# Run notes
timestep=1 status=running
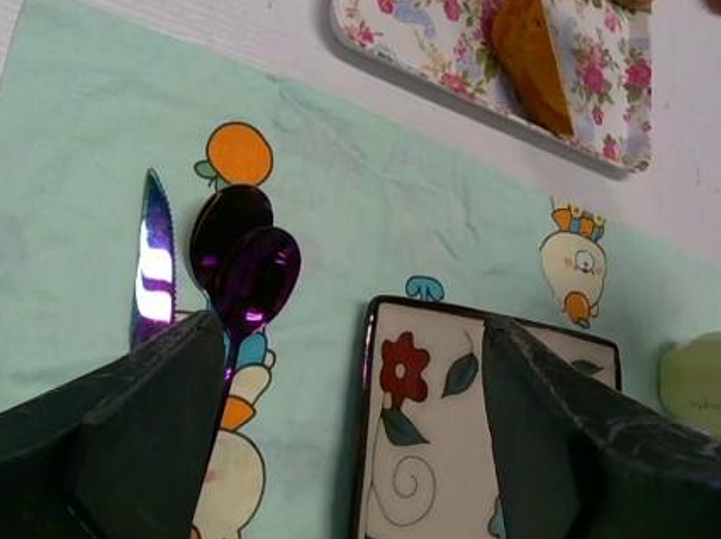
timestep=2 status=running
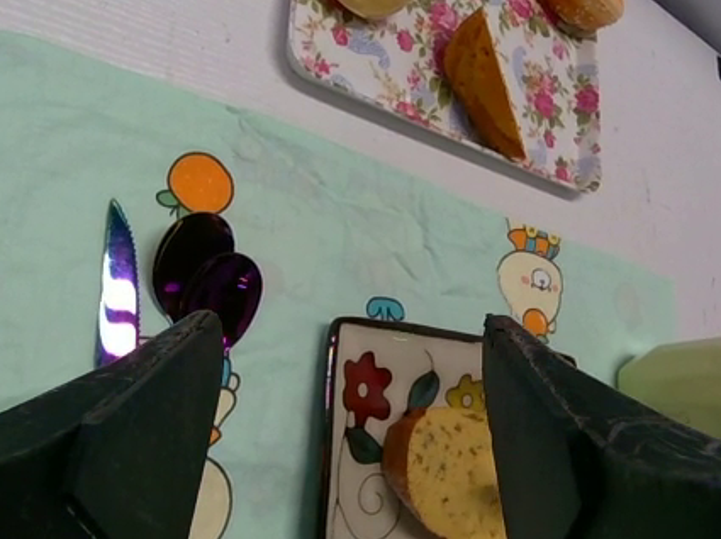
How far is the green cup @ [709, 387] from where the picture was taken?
Roughly 456 mm

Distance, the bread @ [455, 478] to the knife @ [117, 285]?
Roughly 208 mm

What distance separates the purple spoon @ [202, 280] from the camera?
Roughly 320 mm

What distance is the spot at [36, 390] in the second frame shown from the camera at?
Roughly 287 mm

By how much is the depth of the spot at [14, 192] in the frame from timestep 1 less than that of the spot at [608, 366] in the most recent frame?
250 mm

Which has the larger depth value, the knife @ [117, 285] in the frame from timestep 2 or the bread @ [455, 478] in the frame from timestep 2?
The bread

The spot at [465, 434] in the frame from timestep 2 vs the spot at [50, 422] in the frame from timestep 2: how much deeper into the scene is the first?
Roughly 298 mm

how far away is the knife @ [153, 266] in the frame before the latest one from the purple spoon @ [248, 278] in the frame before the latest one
Roughly 43 mm

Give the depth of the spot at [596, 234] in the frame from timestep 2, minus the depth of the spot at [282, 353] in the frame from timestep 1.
214 mm

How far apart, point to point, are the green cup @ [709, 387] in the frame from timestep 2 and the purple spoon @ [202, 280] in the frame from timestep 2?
Roughly 354 mm

